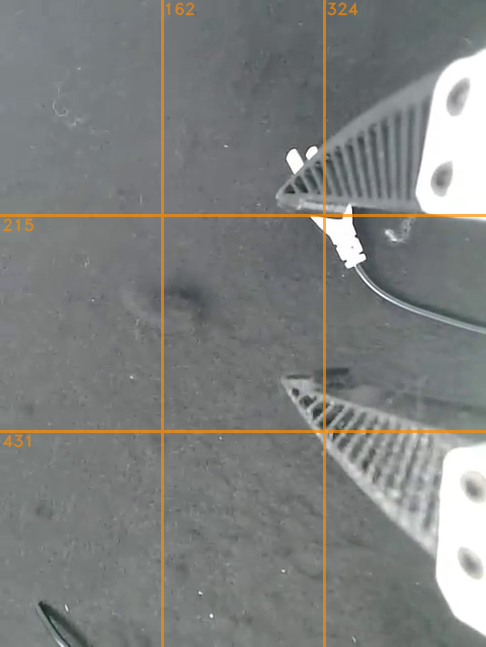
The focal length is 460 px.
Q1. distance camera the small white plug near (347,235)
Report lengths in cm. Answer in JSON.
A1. {"result_cm": 19.2}

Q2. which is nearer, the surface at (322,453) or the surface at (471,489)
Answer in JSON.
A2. {"result": "surface at (471,489)"}

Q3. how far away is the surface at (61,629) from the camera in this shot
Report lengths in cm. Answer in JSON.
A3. {"result_cm": 24.9}

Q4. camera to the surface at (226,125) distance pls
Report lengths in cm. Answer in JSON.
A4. {"result_cm": 21.8}

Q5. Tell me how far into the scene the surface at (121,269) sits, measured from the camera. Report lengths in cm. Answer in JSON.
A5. {"result_cm": 23.9}

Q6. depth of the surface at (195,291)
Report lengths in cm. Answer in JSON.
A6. {"result_cm": 22.2}

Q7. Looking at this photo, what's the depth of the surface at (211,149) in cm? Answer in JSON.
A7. {"result_cm": 22.0}

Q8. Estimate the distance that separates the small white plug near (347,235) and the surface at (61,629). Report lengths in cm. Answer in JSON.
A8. {"result_cm": 25.2}

